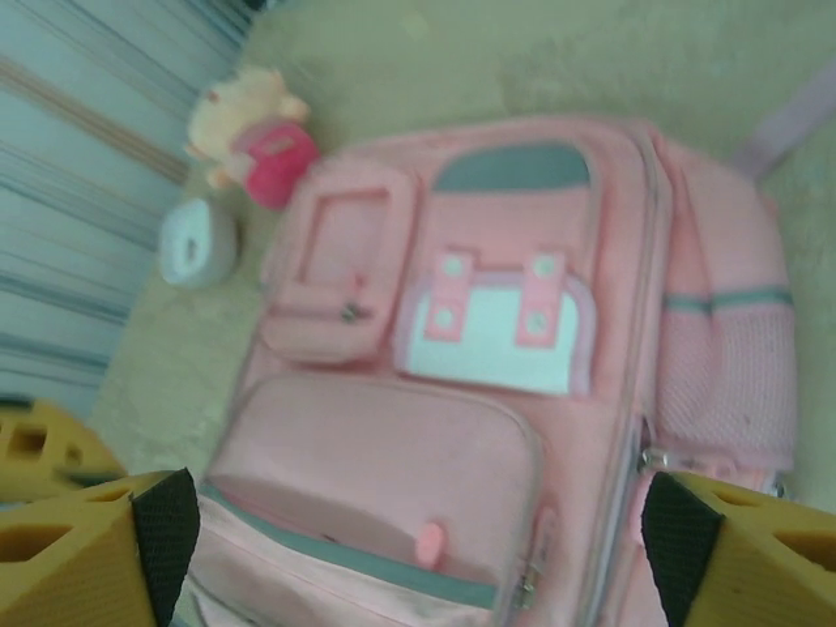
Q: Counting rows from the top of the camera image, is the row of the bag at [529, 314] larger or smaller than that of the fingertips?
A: Smaller
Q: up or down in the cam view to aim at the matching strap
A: Up
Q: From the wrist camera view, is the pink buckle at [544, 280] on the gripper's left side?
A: No
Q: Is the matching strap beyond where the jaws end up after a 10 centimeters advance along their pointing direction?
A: Yes
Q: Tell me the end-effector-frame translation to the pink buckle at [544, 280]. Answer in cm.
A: 6.8 centimeters to the right, 4.0 centimeters down and 19.3 centimeters forward
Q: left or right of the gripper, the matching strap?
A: Right
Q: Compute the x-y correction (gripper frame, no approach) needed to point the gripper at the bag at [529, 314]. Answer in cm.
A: 6.0 centimeters to the right and 5.7 centimeters down
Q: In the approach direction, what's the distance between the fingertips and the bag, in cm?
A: 18.4 centimeters
